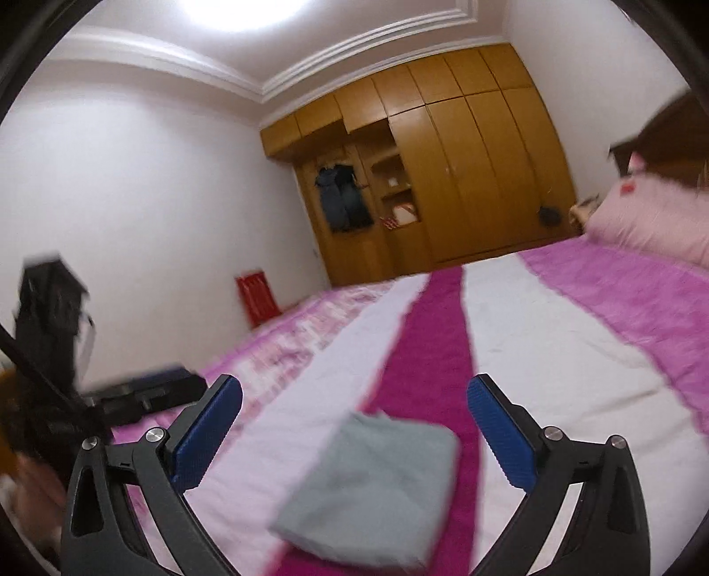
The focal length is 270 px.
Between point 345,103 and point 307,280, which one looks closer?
point 345,103

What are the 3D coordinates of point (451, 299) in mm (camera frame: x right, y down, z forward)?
(333, 6, 898)

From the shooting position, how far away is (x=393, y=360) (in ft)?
1.991

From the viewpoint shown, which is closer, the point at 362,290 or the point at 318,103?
the point at 362,290

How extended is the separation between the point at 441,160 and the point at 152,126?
261.2cm

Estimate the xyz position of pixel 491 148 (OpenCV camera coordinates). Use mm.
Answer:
(1268, -1387, 2019)

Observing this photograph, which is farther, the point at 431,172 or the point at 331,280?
the point at 331,280

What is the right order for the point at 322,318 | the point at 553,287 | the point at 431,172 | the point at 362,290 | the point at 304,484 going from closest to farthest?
the point at 304,484
the point at 553,287
the point at 322,318
the point at 362,290
the point at 431,172

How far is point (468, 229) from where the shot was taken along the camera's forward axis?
7.660ft

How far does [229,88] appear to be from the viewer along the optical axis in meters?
1.885

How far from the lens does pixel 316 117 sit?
2.515 meters

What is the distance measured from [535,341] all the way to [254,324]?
7.033 feet

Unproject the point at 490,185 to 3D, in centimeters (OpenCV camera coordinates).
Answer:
(125.4, -103.5, 213.2)

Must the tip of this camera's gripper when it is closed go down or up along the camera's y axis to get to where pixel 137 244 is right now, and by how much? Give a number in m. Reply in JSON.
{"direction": "up", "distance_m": 0.393}

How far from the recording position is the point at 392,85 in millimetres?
2129

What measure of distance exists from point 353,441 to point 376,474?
0.249 feet

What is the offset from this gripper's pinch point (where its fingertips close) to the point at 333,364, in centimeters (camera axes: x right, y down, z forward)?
(-5.4, 13.1, 54.5)

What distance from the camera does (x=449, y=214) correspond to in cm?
236.6

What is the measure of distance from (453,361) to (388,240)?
271.3 centimetres

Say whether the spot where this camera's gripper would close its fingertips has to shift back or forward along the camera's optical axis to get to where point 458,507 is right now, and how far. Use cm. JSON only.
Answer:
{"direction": "forward", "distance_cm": 8.2}

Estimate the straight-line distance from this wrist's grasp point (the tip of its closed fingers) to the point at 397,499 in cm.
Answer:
21.1

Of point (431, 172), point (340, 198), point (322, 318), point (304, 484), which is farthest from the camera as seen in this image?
point (340, 198)

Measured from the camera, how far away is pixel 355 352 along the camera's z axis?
2.333ft

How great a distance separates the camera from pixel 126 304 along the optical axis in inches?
49.51

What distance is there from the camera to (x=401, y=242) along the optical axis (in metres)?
2.771

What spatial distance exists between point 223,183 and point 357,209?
1570mm

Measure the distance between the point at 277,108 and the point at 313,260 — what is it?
6.494ft
